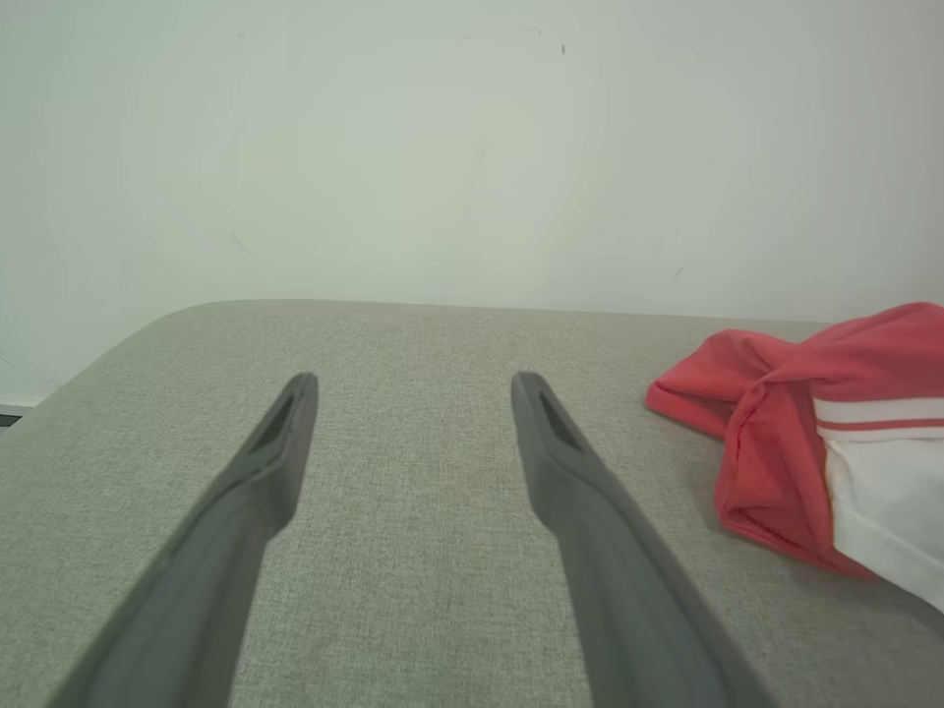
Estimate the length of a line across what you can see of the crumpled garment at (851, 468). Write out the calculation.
True span ≈ 12.6 cm
Edge pixels: (810, 563), (925, 303)
Span in the image = √((925 - 810)² + (563 - 303)²) = 284 px
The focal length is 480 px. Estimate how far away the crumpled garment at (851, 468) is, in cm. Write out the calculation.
Depth = focal length × true span / span in the image = 480 × 12.6 / 284 = 21.3 cm
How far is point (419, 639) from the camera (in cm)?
19.3
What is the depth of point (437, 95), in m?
0.54
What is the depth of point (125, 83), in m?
0.55
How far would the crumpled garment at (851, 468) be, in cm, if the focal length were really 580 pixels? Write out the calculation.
Depth = focal length × true span / span in the image = 580 × 12.6 / 284 = 25.7 cm
